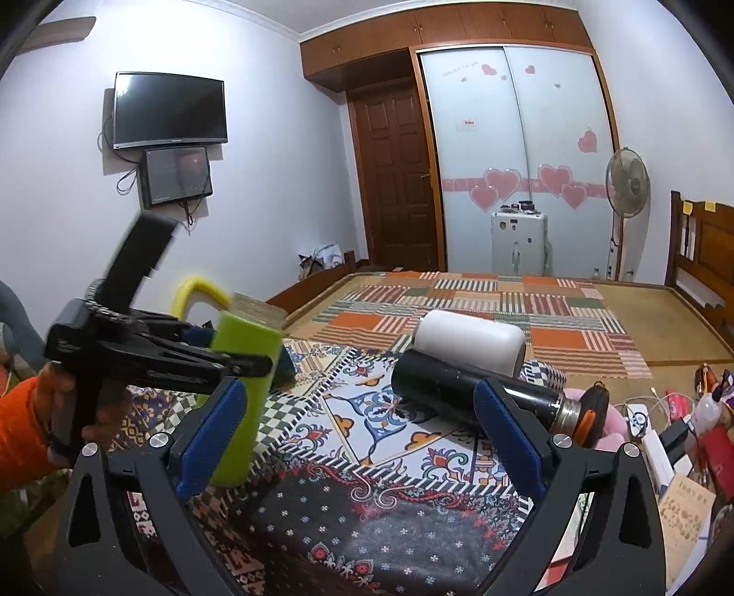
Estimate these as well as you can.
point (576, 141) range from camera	134 centimeters.
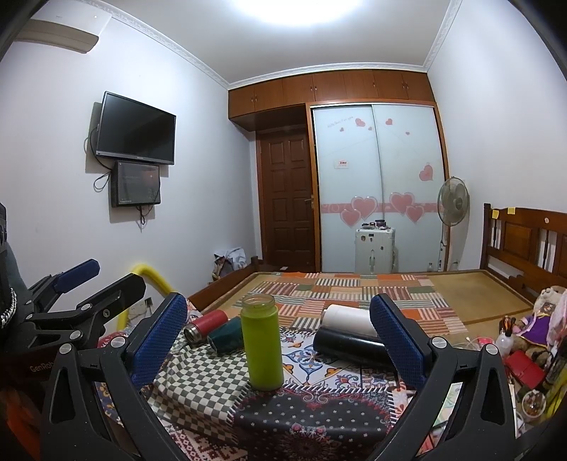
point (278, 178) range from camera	305 centimeters.
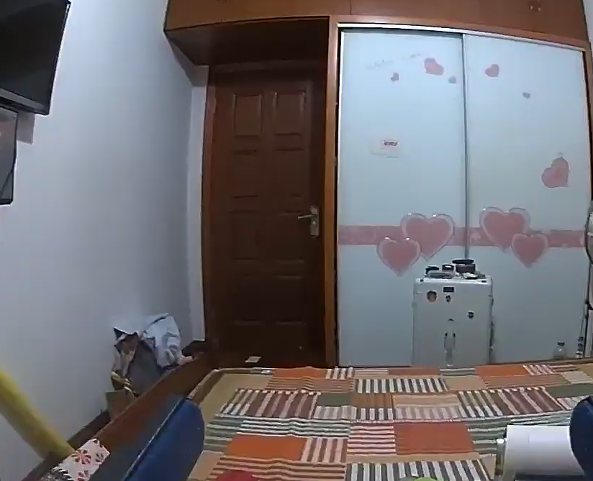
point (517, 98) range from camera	216 centimeters.
